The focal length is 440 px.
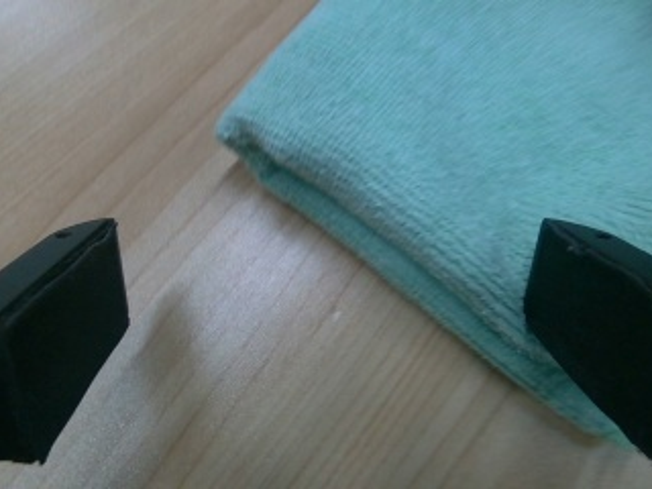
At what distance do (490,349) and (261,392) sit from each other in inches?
2.22

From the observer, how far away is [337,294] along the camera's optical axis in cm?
11.5

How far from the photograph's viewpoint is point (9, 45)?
0.139m

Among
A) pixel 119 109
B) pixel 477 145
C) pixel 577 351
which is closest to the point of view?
pixel 577 351

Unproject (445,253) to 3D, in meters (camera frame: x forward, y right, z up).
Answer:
(0.096, 0.025, -0.002)

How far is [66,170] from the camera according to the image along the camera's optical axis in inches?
4.88

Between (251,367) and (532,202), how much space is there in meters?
0.076

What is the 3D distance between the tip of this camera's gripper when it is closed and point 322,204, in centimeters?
1.3

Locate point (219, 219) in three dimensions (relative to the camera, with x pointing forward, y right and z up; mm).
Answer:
(121, -30, 7)

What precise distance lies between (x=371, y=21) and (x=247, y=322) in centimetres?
9.0

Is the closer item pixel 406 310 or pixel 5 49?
pixel 406 310

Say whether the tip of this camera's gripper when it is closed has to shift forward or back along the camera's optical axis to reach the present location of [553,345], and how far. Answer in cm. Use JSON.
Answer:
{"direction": "back", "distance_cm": 2.1}

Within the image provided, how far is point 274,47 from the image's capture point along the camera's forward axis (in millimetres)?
142

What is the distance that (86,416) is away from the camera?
101 mm

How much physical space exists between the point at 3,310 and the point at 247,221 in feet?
0.224

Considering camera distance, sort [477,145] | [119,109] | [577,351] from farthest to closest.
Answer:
[119,109] > [477,145] > [577,351]

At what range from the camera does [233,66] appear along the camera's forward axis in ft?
0.457

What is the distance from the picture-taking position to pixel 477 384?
0.109 meters

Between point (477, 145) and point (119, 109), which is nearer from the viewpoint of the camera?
point (477, 145)

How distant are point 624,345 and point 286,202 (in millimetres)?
82

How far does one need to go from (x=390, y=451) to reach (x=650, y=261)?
65mm

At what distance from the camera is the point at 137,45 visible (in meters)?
0.141

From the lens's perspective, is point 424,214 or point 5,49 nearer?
point 424,214

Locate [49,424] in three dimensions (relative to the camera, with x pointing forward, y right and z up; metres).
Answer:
(0.066, -0.043, -0.028)

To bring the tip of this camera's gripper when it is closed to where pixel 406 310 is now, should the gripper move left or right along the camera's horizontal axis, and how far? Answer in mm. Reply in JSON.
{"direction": "right", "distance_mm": 23}

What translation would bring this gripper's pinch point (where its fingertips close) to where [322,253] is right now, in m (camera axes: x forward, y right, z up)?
(0.011, 0.001, -0.007)

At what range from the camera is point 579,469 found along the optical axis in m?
0.104
